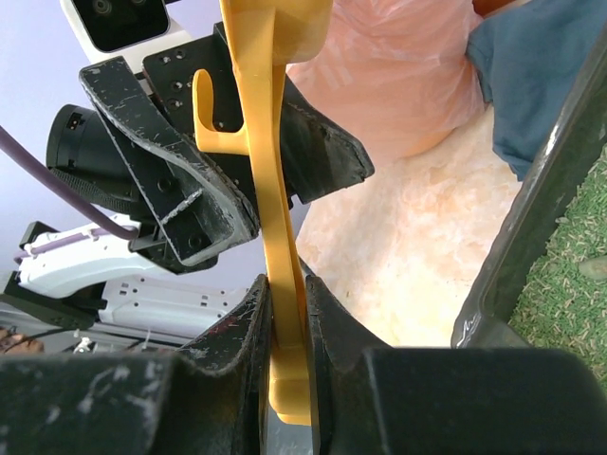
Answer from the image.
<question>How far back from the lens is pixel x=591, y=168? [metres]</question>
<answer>About 0.305m from the camera.</answer>
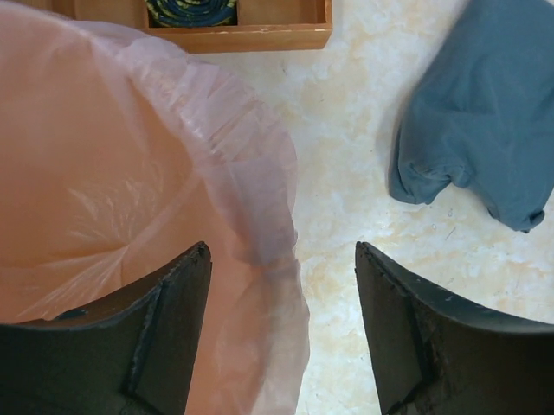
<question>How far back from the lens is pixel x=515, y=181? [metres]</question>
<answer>About 0.353m from the camera.</answer>
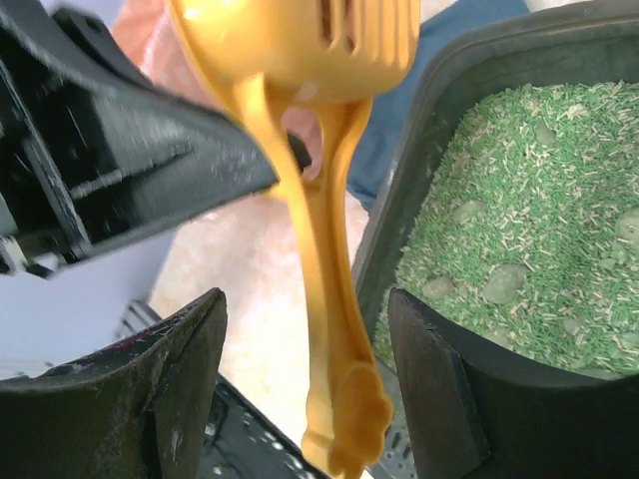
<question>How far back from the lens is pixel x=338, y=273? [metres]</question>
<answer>About 0.139m from the camera.</answer>
